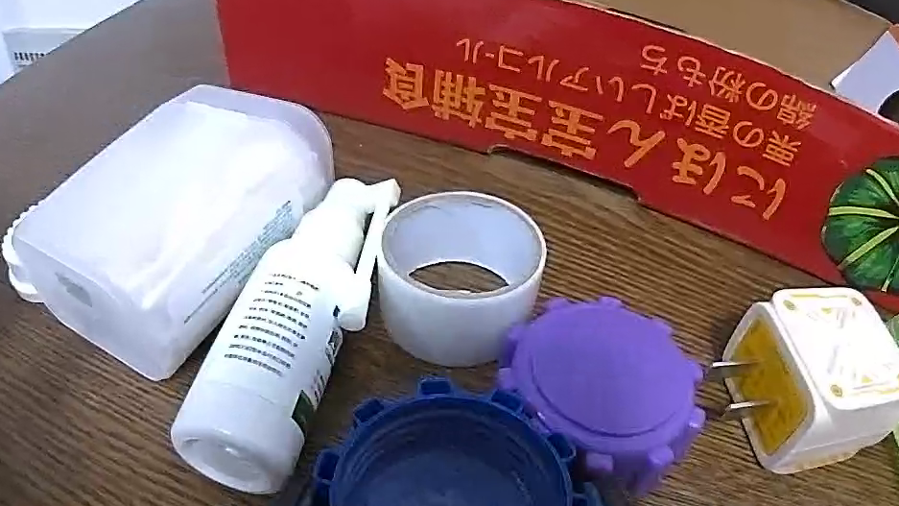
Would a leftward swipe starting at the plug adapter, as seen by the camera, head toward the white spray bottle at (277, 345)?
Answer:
yes
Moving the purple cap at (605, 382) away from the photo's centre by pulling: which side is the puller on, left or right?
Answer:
right
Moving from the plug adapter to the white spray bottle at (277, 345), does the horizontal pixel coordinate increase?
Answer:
no
